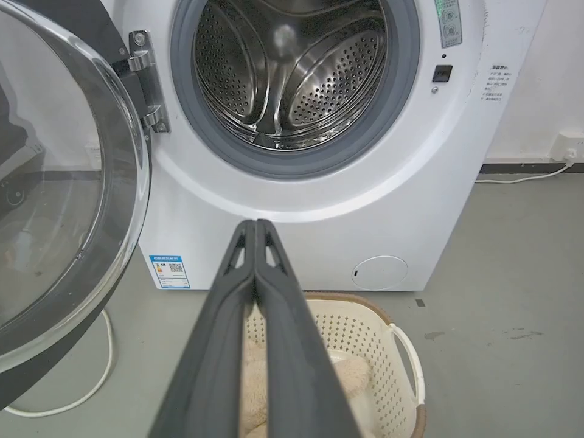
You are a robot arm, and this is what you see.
Compare the depth of the point at (457, 311) and the point at (473, 91). Which is farther?

point at (457, 311)

So how far is the point at (404, 112) from the point at (107, 364), in inches? Digits only.

27.9

Distance of the point at (457, 311) relative to the point at (487, 22), in inches? Digits only.

22.3

Is the point at (487, 22) in front of the point at (107, 364), as seen from the camera?

yep

What is the Euclidean distance between the point at (473, 91) and the point at (455, 138), in inches? Digits only.

2.7

